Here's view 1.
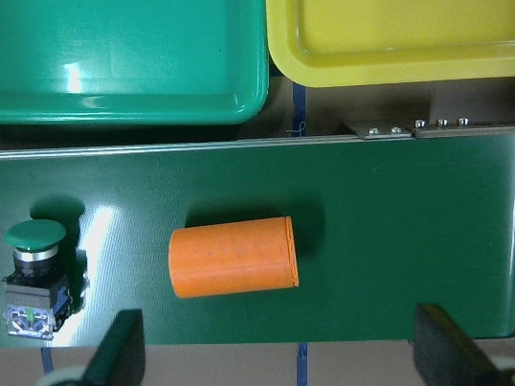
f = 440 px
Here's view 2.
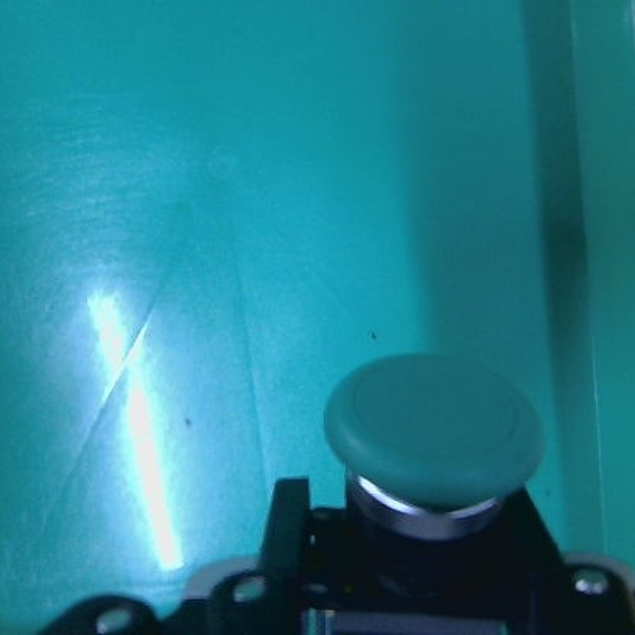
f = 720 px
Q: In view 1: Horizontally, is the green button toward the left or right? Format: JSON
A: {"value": "left"}
